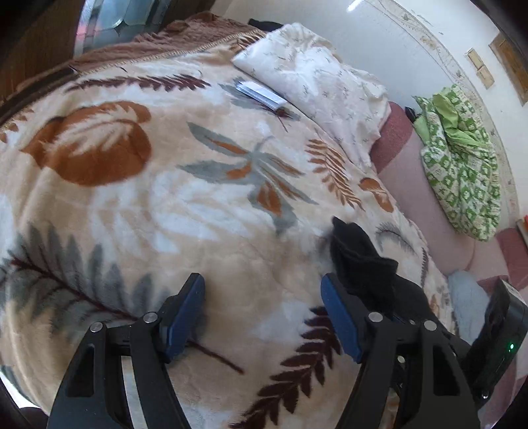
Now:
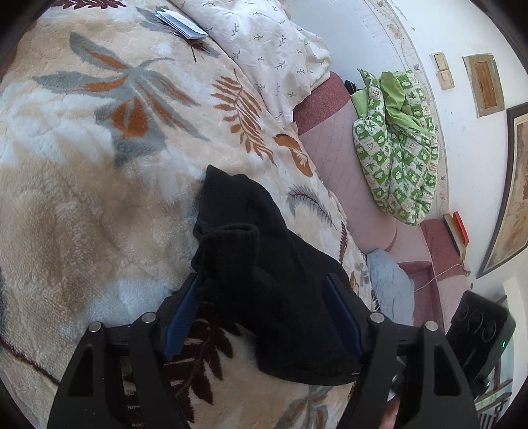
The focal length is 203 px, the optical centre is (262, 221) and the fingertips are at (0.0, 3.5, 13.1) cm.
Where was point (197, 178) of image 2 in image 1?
[319, 235]
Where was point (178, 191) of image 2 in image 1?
[309, 246]
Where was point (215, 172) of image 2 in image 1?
[339, 223]
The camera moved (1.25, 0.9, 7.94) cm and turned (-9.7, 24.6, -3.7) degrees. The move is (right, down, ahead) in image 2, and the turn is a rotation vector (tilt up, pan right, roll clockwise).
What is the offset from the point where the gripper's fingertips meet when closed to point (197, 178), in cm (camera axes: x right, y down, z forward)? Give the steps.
Match in image 1: (319, 235)
Lens distortion: too large to triangulate
Depth ~ 13.7 cm
Right of the camera ~ -4.6 cm
Down from the camera ~ -3.1 cm
From the fingertips = (right, down, depth) - fingertips = (-4.6, -3.1, 13.7) - (0.0, 3.5, 13.1) = (-4.6, -6.6, 0.6) cm
Is that point where the fingertips would close? no
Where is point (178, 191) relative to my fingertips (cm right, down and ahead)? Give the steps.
Match in image 1: (309, 246)
Lens distortion: too large to triangulate
Depth ~ 11.9 cm
Right of the camera ~ -5.3 cm
Down from the camera ~ -1.9 cm
From the fingertips = (right, down, depth) - fingertips = (-5.3, -1.9, 11.9) - (0.0, 3.5, 13.1) = (-5.3, -5.4, -1.2) cm
Is that point where the fingertips would close? no
